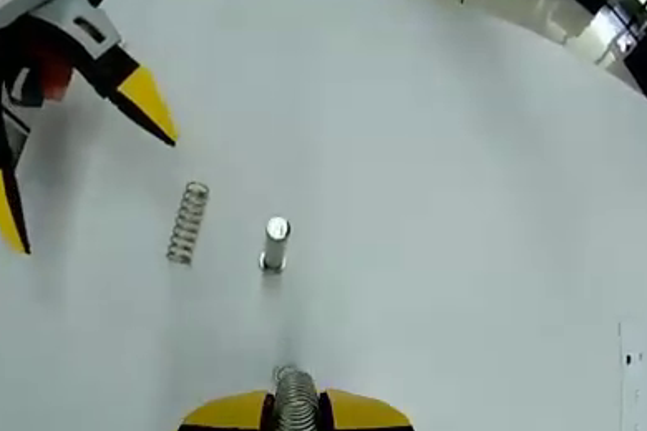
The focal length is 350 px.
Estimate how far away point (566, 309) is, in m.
0.228
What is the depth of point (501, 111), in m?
0.296
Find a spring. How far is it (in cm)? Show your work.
Pixel: (194, 198)
Edge pixels: (177, 263), (198, 182)
Size in the image = sqrt((198 - 177)^2 + (263 - 182)^2) = 84 px
True size ≈ 5.6 cm
Depth = focal length * true size / size in the image = 350 * 5.6 / 84 = 23.3 cm
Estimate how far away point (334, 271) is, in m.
0.223
